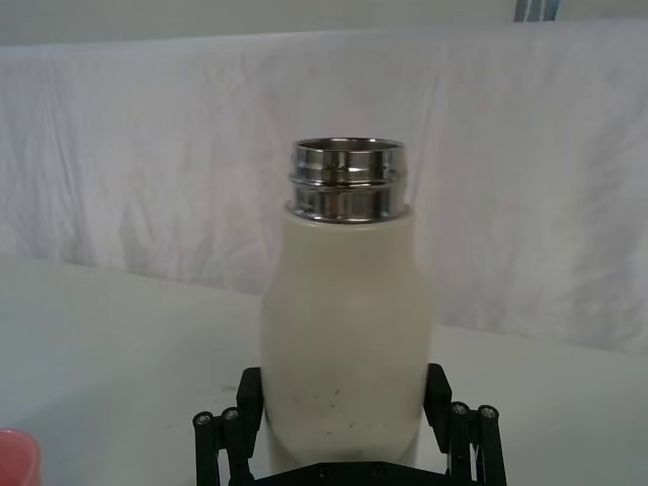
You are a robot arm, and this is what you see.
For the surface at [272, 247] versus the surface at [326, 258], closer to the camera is the surface at [326, 258].
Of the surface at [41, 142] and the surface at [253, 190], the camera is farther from the surface at [41, 142].
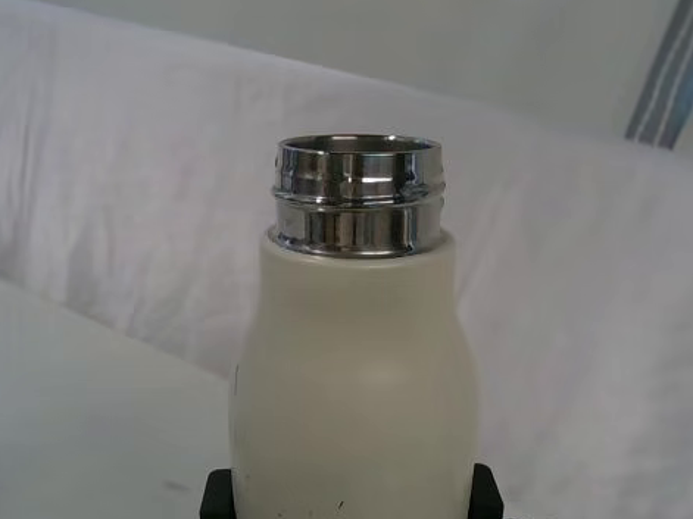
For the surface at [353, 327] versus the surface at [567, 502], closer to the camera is the surface at [353, 327].
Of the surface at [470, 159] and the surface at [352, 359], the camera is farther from the surface at [470, 159].
